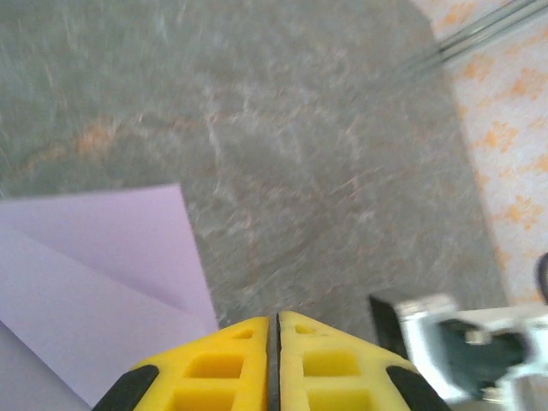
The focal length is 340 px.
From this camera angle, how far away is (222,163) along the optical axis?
185 mm

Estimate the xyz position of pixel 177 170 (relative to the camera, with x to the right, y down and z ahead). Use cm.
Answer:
(-4.5, -1.7, 16.4)

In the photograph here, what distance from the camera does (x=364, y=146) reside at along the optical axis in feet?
0.993

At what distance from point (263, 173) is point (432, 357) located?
0.129 metres

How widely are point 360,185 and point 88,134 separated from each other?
8.11 inches

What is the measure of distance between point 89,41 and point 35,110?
0.044m

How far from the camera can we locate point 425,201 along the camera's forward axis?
0.370 metres

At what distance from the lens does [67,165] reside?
131 millimetres

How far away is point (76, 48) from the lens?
145mm

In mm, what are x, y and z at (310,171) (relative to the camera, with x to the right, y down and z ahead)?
(29, -24, 238)

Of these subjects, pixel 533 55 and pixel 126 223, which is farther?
pixel 533 55

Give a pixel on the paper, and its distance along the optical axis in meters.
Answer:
(95, 258), 0.129 meters

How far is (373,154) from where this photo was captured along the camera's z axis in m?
0.311

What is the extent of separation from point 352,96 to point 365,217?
0.117 m

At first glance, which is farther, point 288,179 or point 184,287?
point 288,179

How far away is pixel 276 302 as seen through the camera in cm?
18.7

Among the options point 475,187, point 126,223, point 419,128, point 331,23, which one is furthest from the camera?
point 475,187

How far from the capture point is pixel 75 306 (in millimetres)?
121
